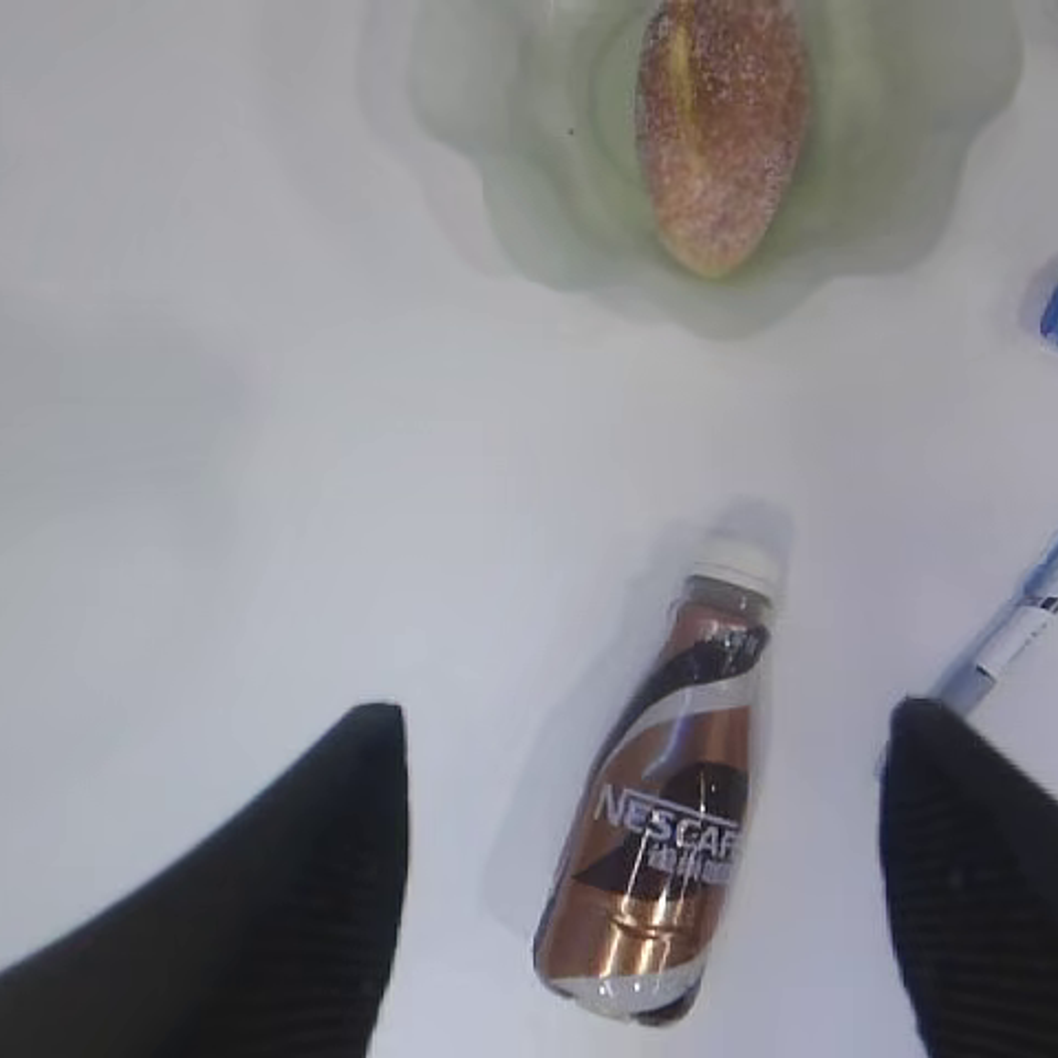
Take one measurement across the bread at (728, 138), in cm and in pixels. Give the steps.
True size ≈ 5.9 cm
Opposite edges: (638, 138), (803, 138)
Size in the image = 803 − 638 = 165 px
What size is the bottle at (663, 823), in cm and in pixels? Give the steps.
True size ≈ 16.6 cm
Opposite edges: (600, 1013), (754, 549)
Size in the image = √((754 − 600)² + (1013 − 549)²) = 489 px
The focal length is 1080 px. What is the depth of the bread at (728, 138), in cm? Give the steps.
Distance = focal length × true size ÷ size in the image = 1080 × 5.9 ÷ 165 = 38.6 cm
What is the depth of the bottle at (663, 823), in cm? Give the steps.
Distance = focal length × true size ÷ size in the image = 1080 × 16.6 ÷ 489 = 36.7 cm
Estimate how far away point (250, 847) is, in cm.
8.7
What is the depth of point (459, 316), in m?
0.433
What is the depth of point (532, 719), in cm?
41.4
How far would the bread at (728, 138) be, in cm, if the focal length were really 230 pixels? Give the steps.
Distance = focal length × true size ÷ size in the image = 230 × 5.9 ÷ 165 = 8.2 cm
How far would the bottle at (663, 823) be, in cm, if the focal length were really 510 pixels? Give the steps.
Distance = focal length × true size ÷ size in the image = 510 × 16.6 ÷ 489 = 17.3 cm
